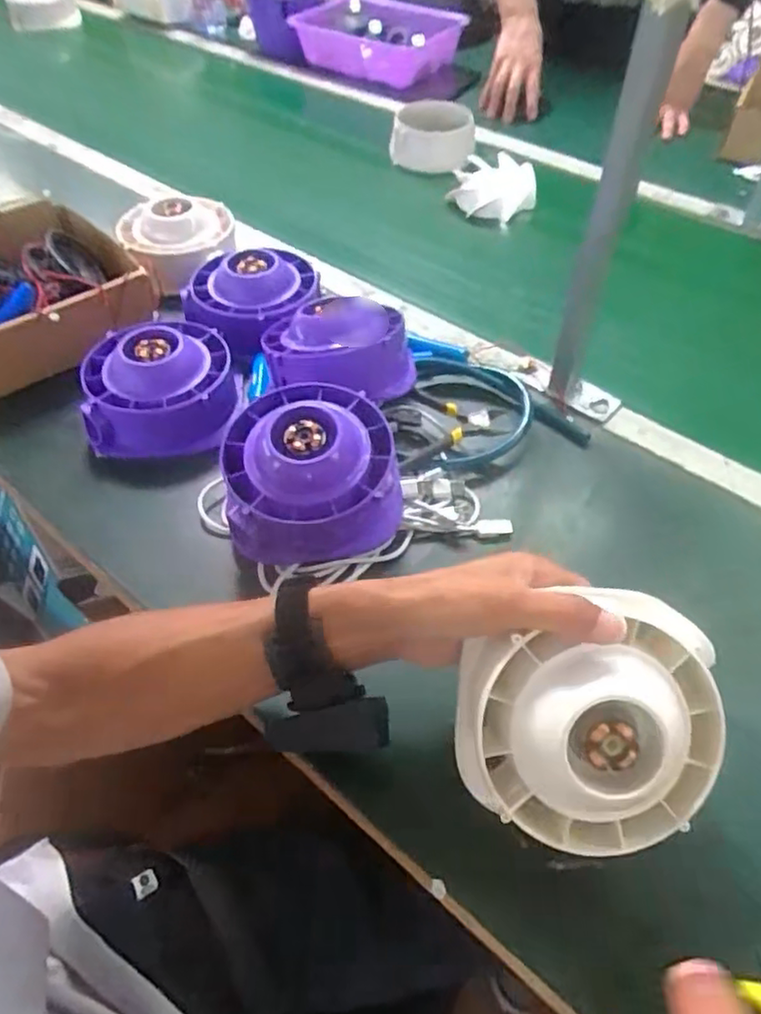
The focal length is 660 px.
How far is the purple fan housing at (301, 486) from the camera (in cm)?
51.9
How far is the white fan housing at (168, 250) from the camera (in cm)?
76.8
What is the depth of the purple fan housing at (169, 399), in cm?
60.6
